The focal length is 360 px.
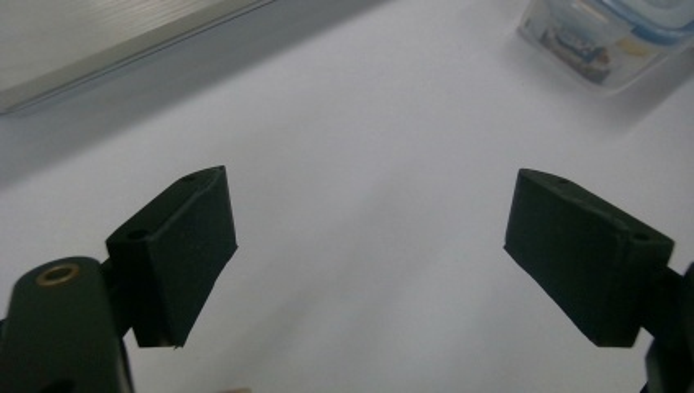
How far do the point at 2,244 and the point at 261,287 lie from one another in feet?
0.374

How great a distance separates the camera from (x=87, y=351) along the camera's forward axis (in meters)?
0.050

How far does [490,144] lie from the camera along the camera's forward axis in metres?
0.206

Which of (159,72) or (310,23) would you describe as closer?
(159,72)

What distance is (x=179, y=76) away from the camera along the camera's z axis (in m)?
0.208

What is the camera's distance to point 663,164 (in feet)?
0.693

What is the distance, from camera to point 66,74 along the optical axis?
0.622 ft

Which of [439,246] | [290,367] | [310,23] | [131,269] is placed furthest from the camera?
[310,23]

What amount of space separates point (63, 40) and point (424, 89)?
0.209m

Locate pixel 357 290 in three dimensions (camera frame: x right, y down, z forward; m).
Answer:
(0.005, 0.042, 0.159)

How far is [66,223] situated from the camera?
16.1cm

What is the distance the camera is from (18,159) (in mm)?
174

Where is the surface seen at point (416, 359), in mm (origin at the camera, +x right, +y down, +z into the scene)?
(29, 68, 148)

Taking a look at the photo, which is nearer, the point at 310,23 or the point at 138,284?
the point at 138,284

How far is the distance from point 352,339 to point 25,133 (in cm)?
19.4

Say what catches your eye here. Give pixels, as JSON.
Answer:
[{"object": "container", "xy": [609, 33]}]

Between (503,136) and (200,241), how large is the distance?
0.604 ft

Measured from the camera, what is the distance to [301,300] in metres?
0.155
